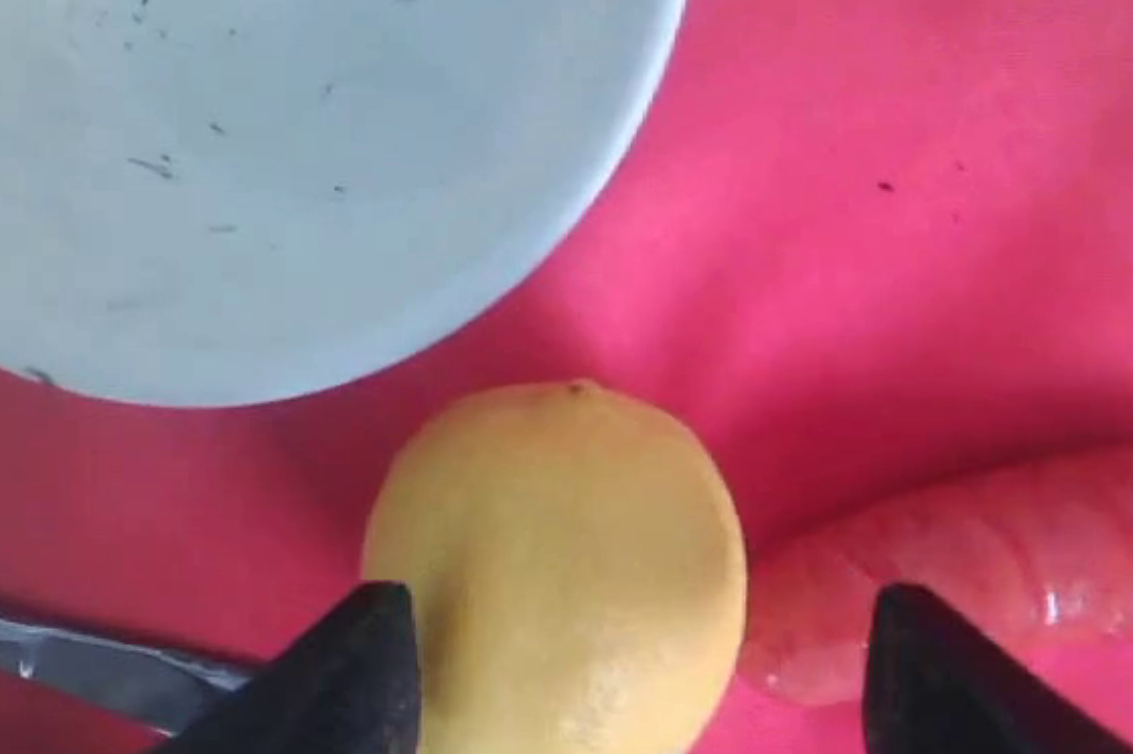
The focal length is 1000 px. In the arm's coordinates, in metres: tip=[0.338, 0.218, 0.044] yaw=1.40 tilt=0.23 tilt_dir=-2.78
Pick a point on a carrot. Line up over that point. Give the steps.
Carrot: pixel (1028, 562)
Spot straight below the gripper: (655, 637)
Offset right in the picture ≈ 0.052 m
Offset up in the picture ≈ 0.003 m
Picture right, in the arm's axes = (cos(yaw), sin(yaw)) = (cos(1.40), sin(1.40)) = (0.170, 0.985)
Picture up, in the arm's axes = (-sin(yaw), cos(yaw)) = (-0.985, 0.170)
Move = offset right × picture right + offset up × picture up = 0.052 × (0.170, 0.985) + 0.003 × (-0.985, 0.170) = (0.006, 0.052) m
Target = tip + move = (0.338, 0.218) + (0.006, 0.052) = (0.344, 0.270) m
Length of the move = √(0.006² + 0.052²) = 0.052 m
Already lined up (within 0.02 m)? 0.052 ≥ 0.02, so no
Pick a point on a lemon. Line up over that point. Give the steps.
Lemon: pixel (552, 602)
Spot straight below the gripper: (655, 637)
Offset right in the picture ≈ -0.013 m
Offset up in the picture ≈ 0.005 m
Picture right, in the arm's axes = (cos(yaw), sin(yaw)) = (cos(1.40), sin(1.40)) = (0.170, 0.985)
Picture up, in the arm's axes = (-sin(yaw), cos(yaw)) = (-0.985, 0.170)
Move = offset right × picture right + offset up × picture up = -0.013 × (0.170, 0.985) + 0.005 × (-0.985, 0.170) = (-0.007, -0.012) m
Target = tip + move = (0.338, 0.218) + (-0.007, -0.012) = (0.331, 0.206) m
Length of the move = √((-0.007)² + (-0.012)²) = 0.014 m
Already lined up (within 0.02 m)? 0.014 < 0.02, so yes
